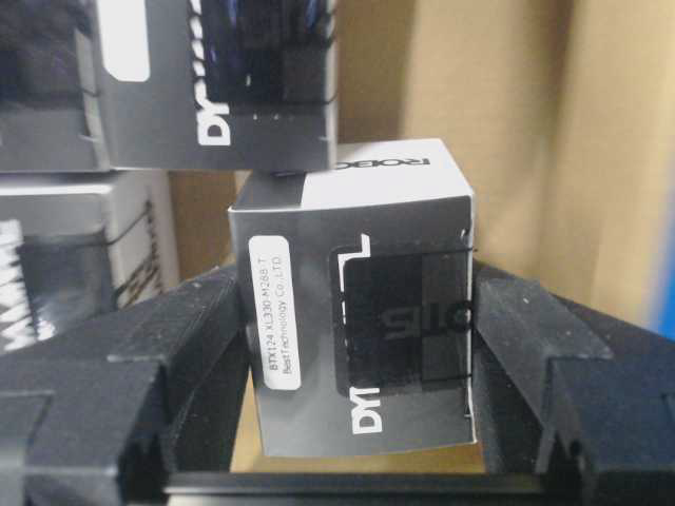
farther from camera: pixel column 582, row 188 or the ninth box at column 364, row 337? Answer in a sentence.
Ranking pixel column 582, row 188 and the ninth box at column 364, row 337 by depth, the farther comes out as pixel column 582, row 188.
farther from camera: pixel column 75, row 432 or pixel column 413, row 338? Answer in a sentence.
Ranking pixel column 75, row 432 and pixel column 413, row 338 by depth, the farther comes out as pixel column 413, row 338.
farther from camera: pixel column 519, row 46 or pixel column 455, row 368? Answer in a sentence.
Ranking pixel column 519, row 46 and pixel column 455, row 368 by depth, the farther comes out as pixel column 519, row 46.
